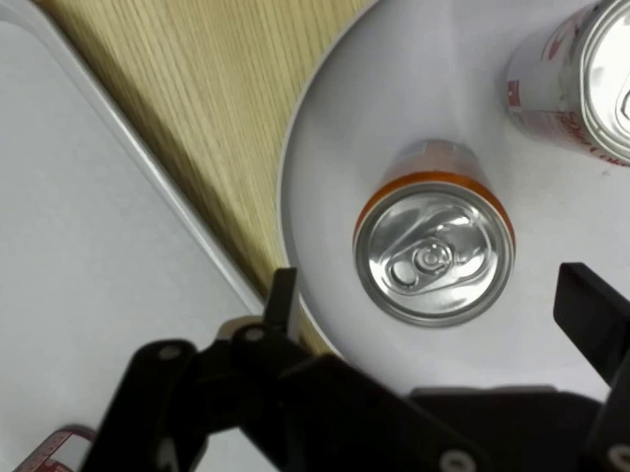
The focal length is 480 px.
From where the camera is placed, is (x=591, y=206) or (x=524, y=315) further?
(x=524, y=315)

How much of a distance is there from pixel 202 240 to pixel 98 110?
90mm

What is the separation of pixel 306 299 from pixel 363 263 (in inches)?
4.53

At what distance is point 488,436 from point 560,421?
0.014 meters

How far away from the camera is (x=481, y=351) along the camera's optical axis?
281 mm

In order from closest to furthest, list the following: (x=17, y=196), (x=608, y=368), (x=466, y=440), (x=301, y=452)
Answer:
1. (x=466, y=440)
2. (x=301, y=452)
3. (x=608, y=368)
4. (x=17, y=196)

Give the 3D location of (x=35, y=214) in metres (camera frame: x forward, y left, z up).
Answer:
(0.312, 0.176, 0.014)

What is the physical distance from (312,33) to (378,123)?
58mm

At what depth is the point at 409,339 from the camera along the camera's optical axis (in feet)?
0.945

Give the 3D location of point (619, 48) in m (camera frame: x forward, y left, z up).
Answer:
(0.133, -0.088, 0.054)

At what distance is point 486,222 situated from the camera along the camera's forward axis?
0.155 m

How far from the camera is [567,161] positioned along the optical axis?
0.240m

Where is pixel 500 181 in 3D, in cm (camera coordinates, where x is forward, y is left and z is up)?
(25.0, -9.9, 2.9)

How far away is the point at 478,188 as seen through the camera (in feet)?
0.514

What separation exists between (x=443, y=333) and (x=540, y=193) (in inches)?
3.85

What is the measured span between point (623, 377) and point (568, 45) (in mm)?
107

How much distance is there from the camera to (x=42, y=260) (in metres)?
0.322

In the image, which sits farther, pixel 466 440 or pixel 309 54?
pixel 309 54

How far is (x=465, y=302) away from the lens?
0.546 feet

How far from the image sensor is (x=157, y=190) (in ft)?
0.952

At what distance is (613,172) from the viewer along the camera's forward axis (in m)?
0.237

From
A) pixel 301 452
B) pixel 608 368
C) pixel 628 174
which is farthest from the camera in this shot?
pixel 628 174

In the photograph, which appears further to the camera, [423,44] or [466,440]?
[423,44]
